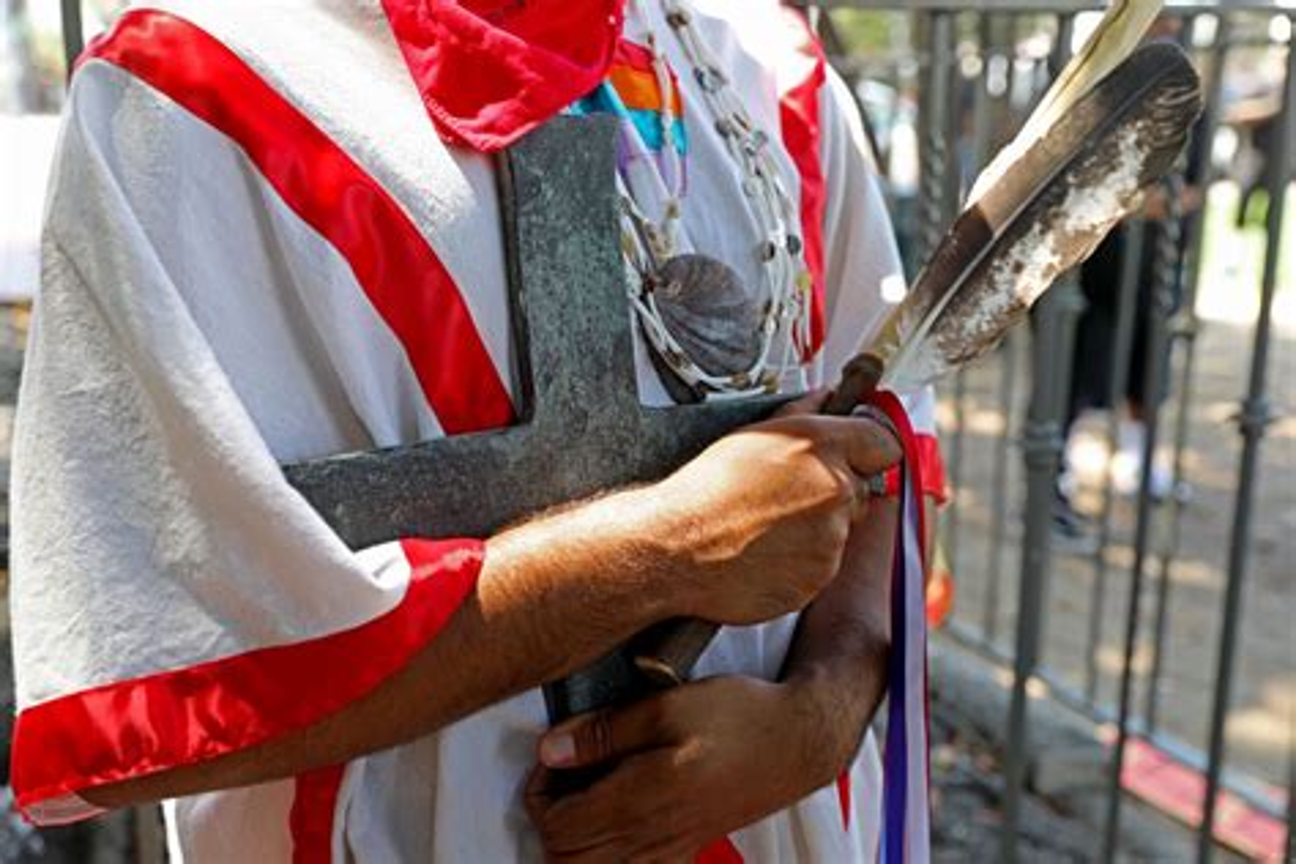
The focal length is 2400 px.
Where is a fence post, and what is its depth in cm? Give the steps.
Location: (1185, 343)
Edges: (1152, 731), (1223, 15)
Size in pixels = sqrt((1223 - 1152)^2 + (731 - 15)^2) = 720 px
True size ≈ 85.0 cm
Depth = focal length * true size / size in pixels = 2400 * 85.0 / 720 = 283.3 cm
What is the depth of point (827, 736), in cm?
121.7
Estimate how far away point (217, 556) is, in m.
1.063
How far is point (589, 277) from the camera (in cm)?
117.1
